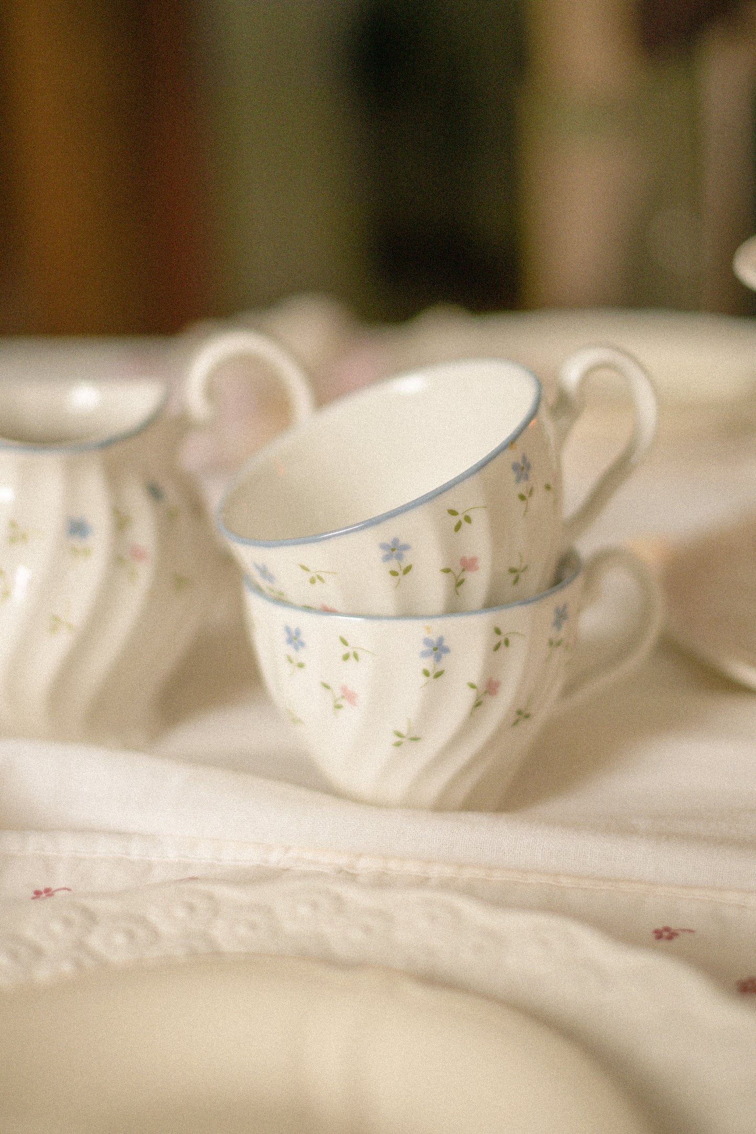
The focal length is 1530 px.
> Give an estimate of the overall length of the teacup rim at pixel <543, 596>. Tell me briefly.
close to 8.2 cm
